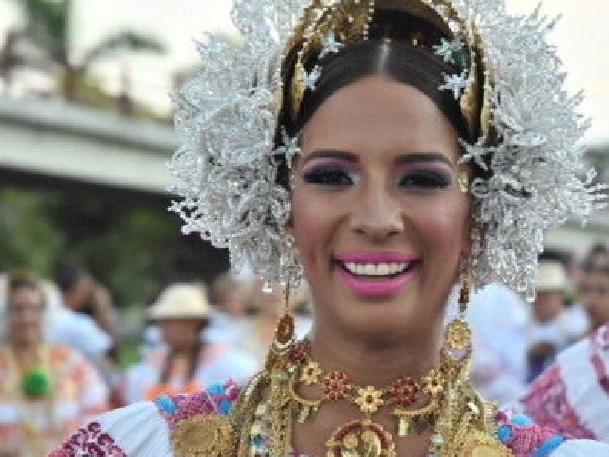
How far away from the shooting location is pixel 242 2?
257cm

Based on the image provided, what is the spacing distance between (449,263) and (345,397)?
1.09 ft

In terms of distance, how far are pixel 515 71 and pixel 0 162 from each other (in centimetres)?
1892

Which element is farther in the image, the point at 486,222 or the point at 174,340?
the point at 174,340

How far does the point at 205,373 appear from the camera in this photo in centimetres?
666

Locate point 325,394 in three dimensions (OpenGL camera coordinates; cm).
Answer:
(4, -32, -245)

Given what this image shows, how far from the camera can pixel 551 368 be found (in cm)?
395

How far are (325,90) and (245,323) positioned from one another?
6.49m

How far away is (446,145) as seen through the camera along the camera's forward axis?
2.38 metres

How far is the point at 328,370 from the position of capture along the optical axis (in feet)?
8.09

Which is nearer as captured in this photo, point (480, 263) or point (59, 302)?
point (480, 263)

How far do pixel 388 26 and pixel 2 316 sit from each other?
16.8 feet

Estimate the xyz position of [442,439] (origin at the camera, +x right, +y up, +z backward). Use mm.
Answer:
(261, -399, -2386)

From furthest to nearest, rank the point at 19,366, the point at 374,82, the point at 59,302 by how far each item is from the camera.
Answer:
the point at 59,302 > the point at 19,366 > the point at 374,82

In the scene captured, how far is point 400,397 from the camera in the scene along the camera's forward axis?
2434 millimetres

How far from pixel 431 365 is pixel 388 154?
448 millimetres

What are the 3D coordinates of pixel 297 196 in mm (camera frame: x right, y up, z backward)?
(-13, 62, -2423)

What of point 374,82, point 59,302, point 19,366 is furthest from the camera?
point 59,302

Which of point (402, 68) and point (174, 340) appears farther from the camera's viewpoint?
point (174, 340)

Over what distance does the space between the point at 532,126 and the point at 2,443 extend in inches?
184

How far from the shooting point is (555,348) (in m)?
7.79

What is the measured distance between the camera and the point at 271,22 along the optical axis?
8.42ft

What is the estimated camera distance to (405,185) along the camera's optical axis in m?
2.34
